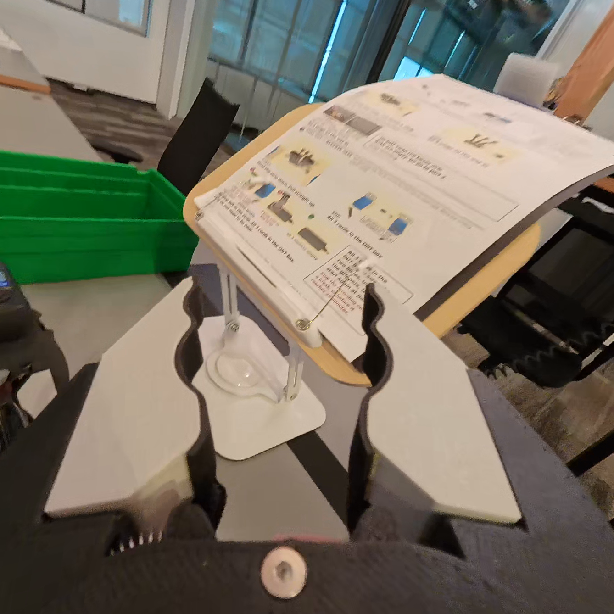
### Estimate how far the spot at pixel x=607, y=26 lies from the spot at pixel x=21, y=485 in the physical scene. [m]
2.86 m

### Distance from camera to the spot at pixel x=263, y=9: does it exceed 10 m?
nope

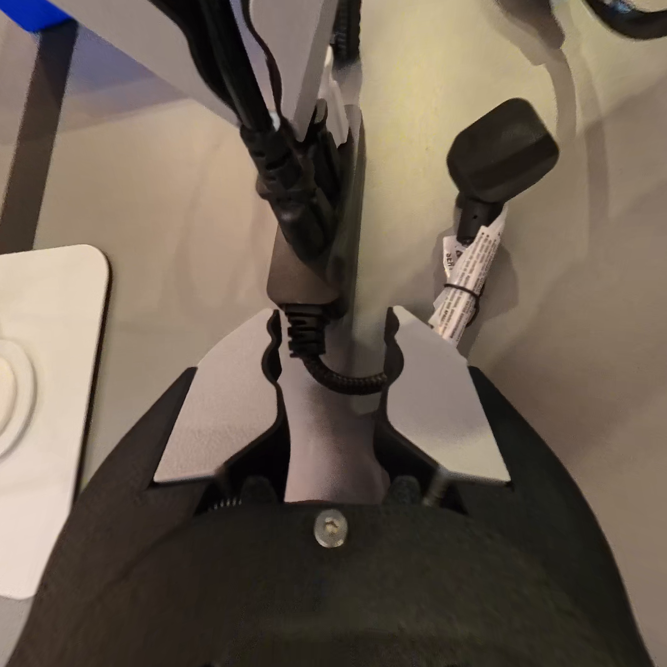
### Estimate how far the spot at pixel x=190, y=73 lies from the spot at pixel x=110, y=213 in the physical scene. [m]
0.20 m

### Distance from camera to the spot at pixel x=310, y=310: does it exceed 0.09 m?
yep

